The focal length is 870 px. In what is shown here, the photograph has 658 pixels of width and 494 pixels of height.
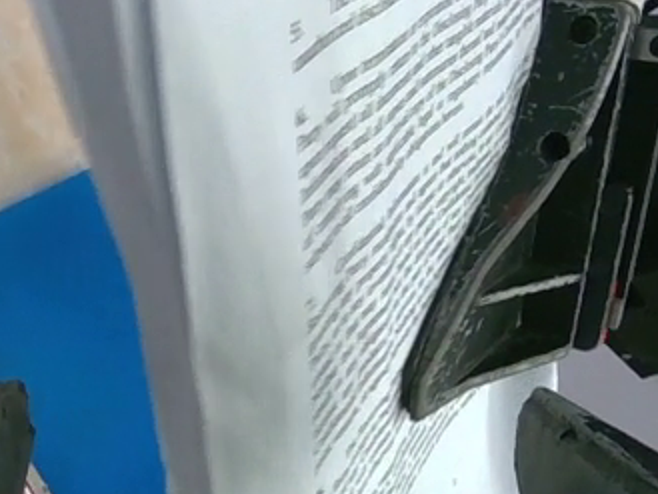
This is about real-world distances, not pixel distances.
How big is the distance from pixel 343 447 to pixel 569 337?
109 mm

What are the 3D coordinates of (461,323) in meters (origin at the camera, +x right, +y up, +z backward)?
(0.032, -0.019, -0.214)

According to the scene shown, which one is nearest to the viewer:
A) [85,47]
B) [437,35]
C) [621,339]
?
[85,47]

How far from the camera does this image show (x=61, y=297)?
595 millimetres

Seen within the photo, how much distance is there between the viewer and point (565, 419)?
0.127 m

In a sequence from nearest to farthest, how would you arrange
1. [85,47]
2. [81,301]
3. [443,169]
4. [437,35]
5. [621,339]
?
1. [85,47]
2. [437,35]
3. [443,169]
4. [621,339]
5. [81,301]

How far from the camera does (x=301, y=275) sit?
0.140 m

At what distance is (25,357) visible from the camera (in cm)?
55.5

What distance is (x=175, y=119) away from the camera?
0.350ft

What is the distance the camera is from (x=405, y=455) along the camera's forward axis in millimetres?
217

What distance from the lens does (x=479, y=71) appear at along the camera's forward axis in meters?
0.194

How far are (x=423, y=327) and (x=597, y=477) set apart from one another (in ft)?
0.322

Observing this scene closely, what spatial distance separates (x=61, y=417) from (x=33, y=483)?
0.053 metres

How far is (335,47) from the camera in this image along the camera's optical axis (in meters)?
0.132

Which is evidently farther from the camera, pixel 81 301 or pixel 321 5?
pixel 81 301

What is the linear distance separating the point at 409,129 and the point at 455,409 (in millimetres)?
104

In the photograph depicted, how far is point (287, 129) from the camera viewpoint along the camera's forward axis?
12.6 centimetres

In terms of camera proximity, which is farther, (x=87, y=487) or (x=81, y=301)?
(x=81, y=301)

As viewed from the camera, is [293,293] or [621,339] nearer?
[293,293]

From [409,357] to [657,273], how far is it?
18.0cm

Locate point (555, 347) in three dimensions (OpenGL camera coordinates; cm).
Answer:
(6.6, -3.0, -25.8)

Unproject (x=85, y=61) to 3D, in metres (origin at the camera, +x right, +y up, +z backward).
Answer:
(-0.029, 0.022, -0.102)

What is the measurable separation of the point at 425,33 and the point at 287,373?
0.221 feet
